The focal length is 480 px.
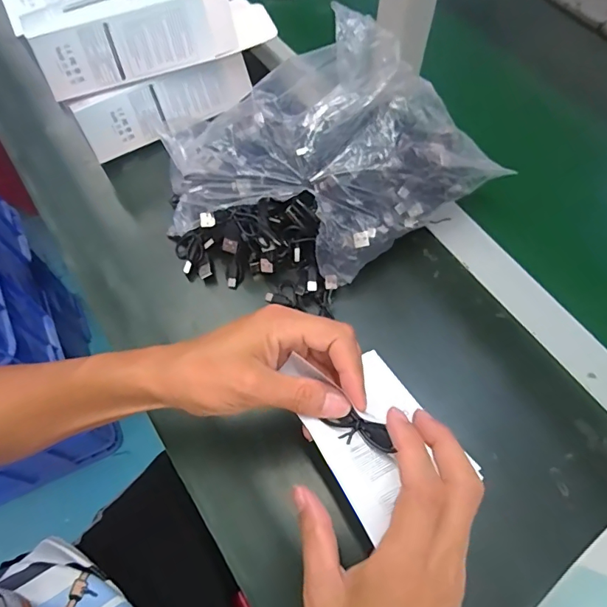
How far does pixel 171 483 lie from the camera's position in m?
0.549

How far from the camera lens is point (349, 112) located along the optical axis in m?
0.367

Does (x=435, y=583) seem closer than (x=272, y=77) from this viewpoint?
Yes

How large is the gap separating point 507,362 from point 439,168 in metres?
0.170

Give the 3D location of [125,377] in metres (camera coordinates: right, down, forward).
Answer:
(-0.106, 0.045, 0.279)

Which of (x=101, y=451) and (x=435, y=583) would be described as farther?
(x=101, y=451)

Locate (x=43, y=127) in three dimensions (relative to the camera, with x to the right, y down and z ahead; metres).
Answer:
(-0.311, -0.208, 0.568)

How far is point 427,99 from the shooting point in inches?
15.39

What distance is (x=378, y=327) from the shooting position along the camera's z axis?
44.1 centimetres

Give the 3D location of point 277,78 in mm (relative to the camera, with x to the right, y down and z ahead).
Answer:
(-23, -195, 427)

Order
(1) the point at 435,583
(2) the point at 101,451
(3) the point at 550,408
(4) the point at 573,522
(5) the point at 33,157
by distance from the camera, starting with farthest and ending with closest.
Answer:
(2) the point at 101,451, (5) the point at 33,157, (3) the point at 550,408, (4) the point at 573,522, (1) the point at 435,583

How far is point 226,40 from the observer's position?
48.9 cm

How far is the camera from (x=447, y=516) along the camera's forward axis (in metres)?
0.222

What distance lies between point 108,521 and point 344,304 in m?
0.364

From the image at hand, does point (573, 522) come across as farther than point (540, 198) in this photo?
No

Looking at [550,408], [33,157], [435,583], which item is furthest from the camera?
[33,157]

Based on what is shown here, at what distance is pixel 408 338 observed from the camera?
435 mm

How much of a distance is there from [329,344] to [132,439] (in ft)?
3.381

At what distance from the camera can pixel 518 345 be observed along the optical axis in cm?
40.5

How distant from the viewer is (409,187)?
399 mm

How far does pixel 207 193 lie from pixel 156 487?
35.1 centimetres

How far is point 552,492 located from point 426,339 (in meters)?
0.151

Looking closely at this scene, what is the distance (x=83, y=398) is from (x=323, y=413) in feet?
0.500
